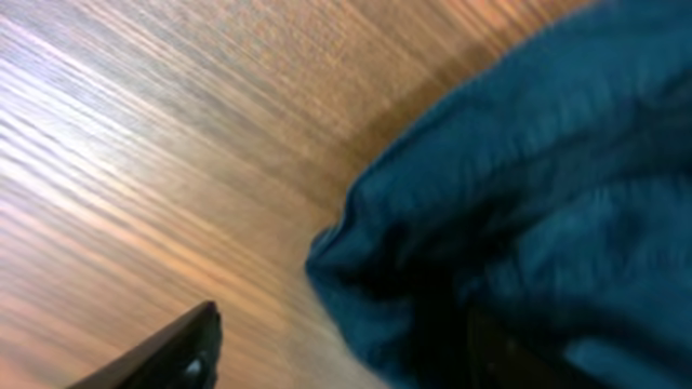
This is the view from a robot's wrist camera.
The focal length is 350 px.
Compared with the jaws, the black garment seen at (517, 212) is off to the right.
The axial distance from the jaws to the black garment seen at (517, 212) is 5 cm.
